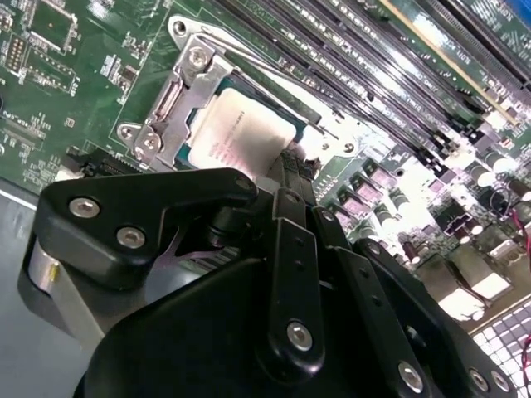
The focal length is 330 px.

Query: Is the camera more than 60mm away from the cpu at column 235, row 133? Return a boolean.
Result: true
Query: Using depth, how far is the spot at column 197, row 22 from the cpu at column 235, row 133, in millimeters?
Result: The real-world distance between the spot at column 197, row 22 and the cpu at column 235, row 133 is approximately 48mm.
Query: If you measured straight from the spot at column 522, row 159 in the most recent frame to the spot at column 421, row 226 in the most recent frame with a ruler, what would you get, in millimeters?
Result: Measured point to point, the spot at column 522, row 159 in the most recent frame and the spot at column 421, row 226 in the most recent frame are 59mm apart.
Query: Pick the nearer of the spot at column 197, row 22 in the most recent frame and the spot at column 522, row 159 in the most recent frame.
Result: Of the two, the spot at column 197, row 22 in the most recent frame and the spot at column 522, row 159 in the most recent frame, the one nearest the camera is the spot at column 197, row 22 in the most recent frame.
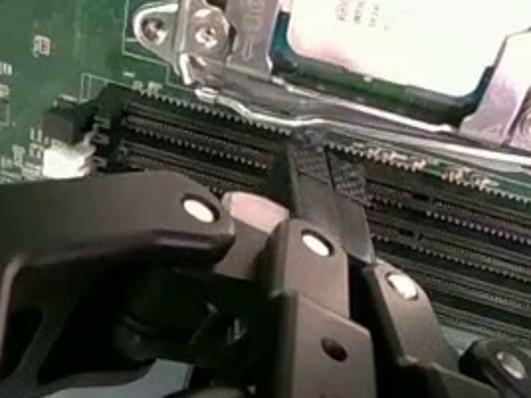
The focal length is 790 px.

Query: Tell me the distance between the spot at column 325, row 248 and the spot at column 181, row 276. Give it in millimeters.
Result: The spot at column 181, row 276 lies at a distance from the spot at column 325, row 248 of about 25mm.
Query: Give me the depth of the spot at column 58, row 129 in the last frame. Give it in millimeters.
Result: The range from the camera to the spot at column 58, row 129 in the last frame is 165mm.
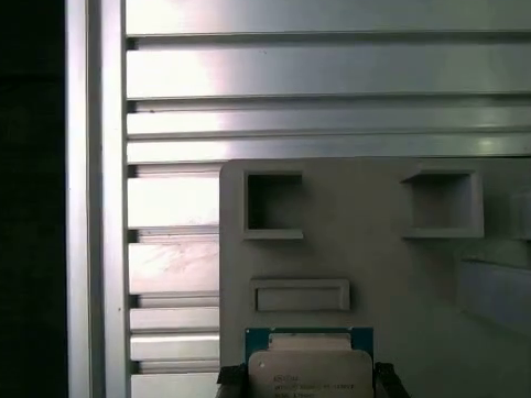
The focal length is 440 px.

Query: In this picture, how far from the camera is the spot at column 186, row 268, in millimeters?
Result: The camera sees the spot at column 186, row 268 at a depth of 268mm.
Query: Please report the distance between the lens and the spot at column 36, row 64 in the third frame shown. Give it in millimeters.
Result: The camera is separated from the spot at column 36, row 64 in the third frame shown by 1137mm.
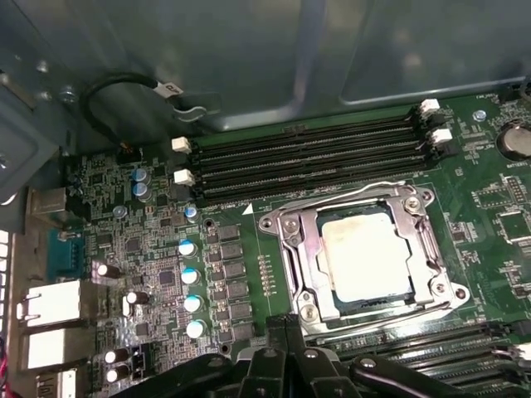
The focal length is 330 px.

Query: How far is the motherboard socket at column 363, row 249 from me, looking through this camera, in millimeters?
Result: Along the camera's viewing axis, the motherboard socket at column 363, row 249 is 173mm out.
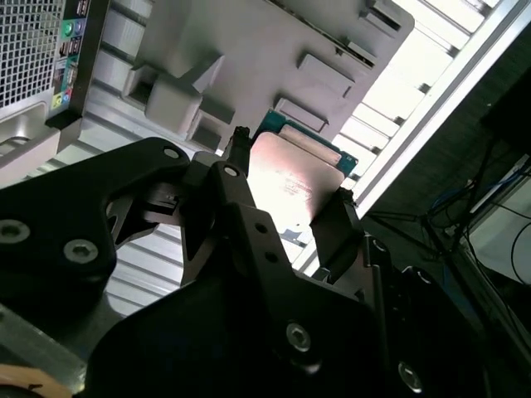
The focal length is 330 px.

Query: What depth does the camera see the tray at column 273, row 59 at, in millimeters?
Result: In this image, the depth of the tray at column 273, row 59 is roughly 320mm.
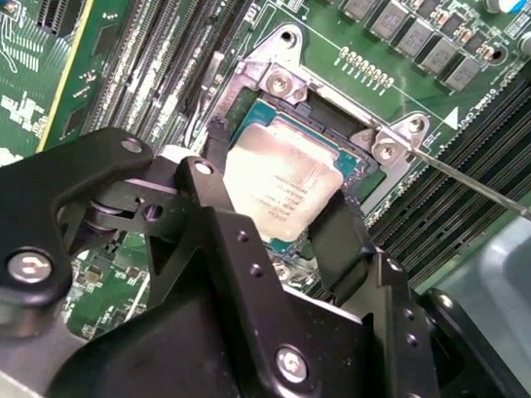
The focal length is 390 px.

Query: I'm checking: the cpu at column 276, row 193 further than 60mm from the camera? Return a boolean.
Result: true
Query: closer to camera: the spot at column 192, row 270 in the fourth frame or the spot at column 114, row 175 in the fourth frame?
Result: Looking at the spot at column 192, row 270 in the fourth frame and the spot at column 114, row 175 in the fourth frame, the camera sits closer to the spot at column 192, row 270 in the fourth frame.
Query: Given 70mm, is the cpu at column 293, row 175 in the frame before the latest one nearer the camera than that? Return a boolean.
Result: false
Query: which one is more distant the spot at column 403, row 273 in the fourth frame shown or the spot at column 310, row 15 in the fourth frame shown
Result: Out of the spot at column 403, row 273 in the fourth frame shown and the spot at column 310, row 15 in the fourth frame shown, the one further from the camera is the spot at column 403, row 273 in the fourth frame shown.
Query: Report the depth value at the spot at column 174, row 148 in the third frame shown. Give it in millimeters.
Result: The range from the camera to the spot at column 174, row 148 in the third frame shown is 273mm.
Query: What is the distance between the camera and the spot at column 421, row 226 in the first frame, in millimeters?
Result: The z-distance from the camera to the spot at column 421, row 226 in the first frame is 189mm.
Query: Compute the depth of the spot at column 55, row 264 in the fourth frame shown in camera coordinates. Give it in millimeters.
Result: The photo places the spot at column 55, row 264 in the fourth frame shown at a depth of 168mm.
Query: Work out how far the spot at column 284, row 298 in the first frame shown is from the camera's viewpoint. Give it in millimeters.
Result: The camera is separated from the spot at column 284, row 298 in the first frame shown by 70mm.
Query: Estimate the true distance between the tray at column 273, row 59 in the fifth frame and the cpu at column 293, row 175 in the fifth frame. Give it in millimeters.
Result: Going straight from the tray at column 273, row 59 in the fifth frame to the cpu at column 293, row 175 in the fifth frame covers 217mm.
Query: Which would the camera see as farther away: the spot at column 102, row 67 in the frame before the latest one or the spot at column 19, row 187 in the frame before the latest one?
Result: Seen from the camera, of the spot at column 102, row 67 in the frame before the latest one and the spot at column 19, row 187 in the frame before the latest one the further one is the spot at column 102, row 67 in the frame before the latest one.
